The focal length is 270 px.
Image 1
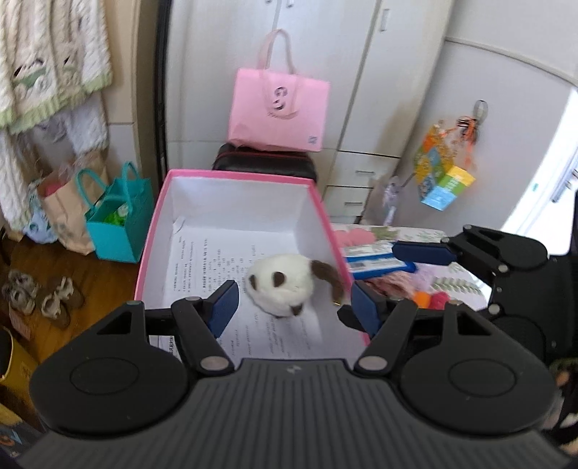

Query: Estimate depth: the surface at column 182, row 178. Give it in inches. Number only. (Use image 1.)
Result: 13.5
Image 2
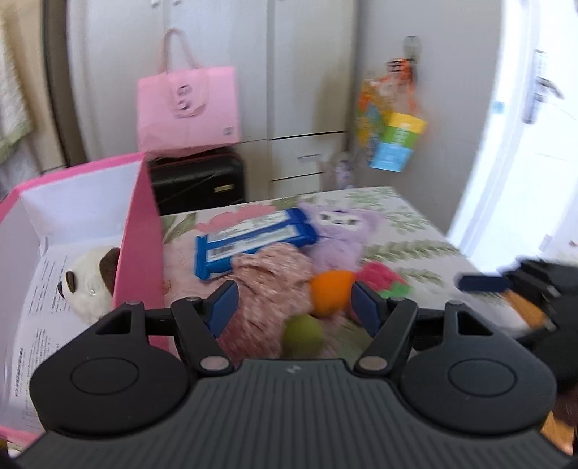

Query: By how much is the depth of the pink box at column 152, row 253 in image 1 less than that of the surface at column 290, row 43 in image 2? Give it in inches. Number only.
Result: 21.8
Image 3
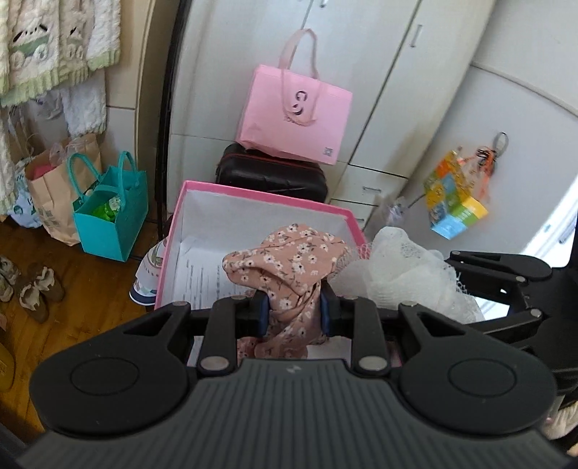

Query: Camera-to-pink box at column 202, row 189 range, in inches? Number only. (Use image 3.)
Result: 10.9
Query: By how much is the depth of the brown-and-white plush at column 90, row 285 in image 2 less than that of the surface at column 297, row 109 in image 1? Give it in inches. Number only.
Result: 26.6
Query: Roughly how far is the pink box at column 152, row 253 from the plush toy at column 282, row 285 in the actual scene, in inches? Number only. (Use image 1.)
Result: 5.7
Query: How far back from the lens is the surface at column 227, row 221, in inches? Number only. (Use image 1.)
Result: 16.1
